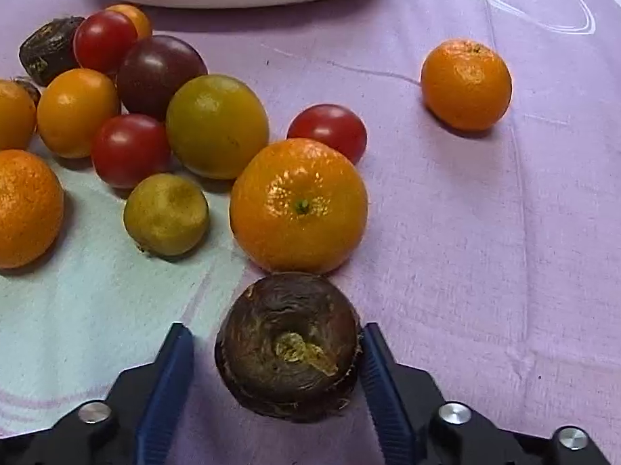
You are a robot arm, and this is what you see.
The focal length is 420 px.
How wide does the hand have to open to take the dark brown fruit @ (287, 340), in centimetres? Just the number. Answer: 3.8
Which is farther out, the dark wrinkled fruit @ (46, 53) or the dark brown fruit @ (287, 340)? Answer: dark wrinkled fruit
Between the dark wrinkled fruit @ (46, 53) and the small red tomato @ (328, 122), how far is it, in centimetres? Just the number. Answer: 15.9
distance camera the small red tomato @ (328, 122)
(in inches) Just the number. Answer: 5.8
